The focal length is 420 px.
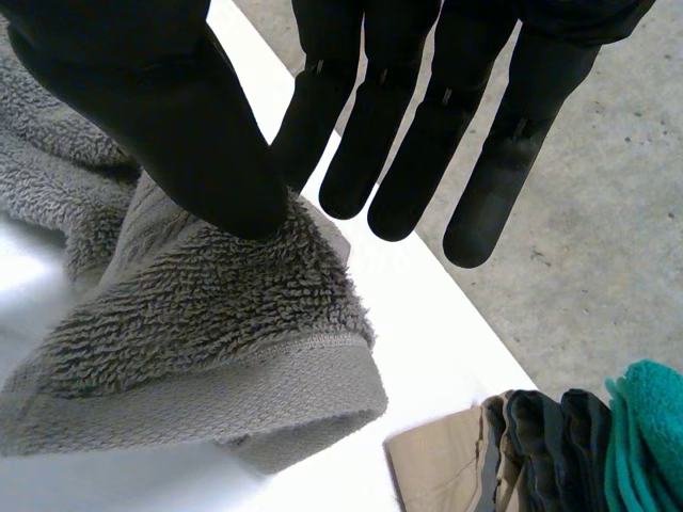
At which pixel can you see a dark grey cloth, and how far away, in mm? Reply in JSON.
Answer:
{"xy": [540, 442], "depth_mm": 274}

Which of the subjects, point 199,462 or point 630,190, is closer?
point 199,462

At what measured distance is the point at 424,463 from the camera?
0.229 metres

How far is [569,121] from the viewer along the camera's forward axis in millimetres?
492

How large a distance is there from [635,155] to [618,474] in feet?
1.307

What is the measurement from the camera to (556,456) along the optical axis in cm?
25.2

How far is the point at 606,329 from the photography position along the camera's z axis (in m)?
0.525

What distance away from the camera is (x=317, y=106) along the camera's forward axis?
5.62 inches

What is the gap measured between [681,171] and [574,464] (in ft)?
1.276

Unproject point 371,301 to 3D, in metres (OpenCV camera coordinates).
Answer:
(0.028, 0.040, 0.349)

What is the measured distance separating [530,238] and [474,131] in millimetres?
154

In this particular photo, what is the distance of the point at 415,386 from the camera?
311 millimetres

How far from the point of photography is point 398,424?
0.267 metres

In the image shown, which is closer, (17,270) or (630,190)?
(17,270)

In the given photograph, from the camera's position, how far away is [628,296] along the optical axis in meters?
0.508

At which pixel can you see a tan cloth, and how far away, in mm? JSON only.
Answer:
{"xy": [438, 469], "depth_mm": 231}

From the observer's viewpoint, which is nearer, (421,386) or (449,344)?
(421,386)

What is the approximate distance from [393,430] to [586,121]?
43.1 centimetres

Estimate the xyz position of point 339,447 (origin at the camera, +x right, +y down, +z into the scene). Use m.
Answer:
(0.001, 0.103, 0.220)
